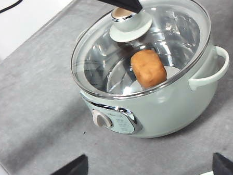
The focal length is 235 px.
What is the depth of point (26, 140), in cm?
52.3
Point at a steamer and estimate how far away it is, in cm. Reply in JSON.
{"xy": [187, 98], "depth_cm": 34.4}
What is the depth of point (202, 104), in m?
0.38
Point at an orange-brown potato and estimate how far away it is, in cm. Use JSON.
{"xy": [148, 67], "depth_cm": 40.0}
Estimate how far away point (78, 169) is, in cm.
10.8
